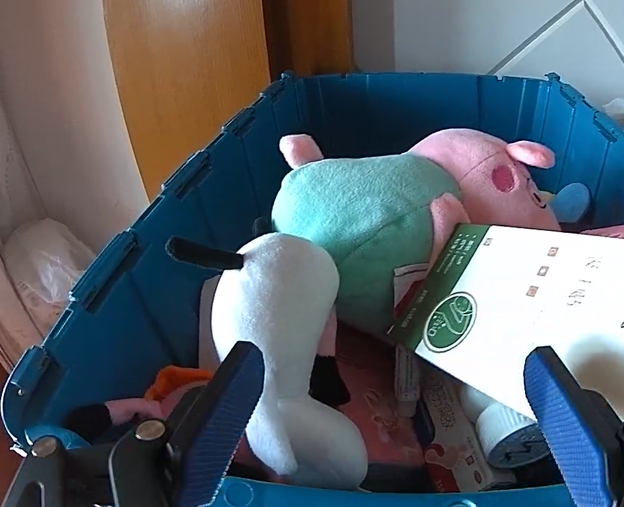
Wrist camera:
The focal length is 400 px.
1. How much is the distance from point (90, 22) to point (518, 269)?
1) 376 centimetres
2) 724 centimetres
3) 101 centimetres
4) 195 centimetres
3)
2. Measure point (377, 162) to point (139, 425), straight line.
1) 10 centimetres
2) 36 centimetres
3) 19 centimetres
3)
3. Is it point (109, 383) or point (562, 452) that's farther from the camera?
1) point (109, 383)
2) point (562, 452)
1)
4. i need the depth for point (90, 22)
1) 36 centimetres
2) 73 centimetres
2)
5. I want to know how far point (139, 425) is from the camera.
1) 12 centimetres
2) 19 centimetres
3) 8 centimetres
3)
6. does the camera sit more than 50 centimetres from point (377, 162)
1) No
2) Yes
1)
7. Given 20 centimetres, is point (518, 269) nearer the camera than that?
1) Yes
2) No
1)
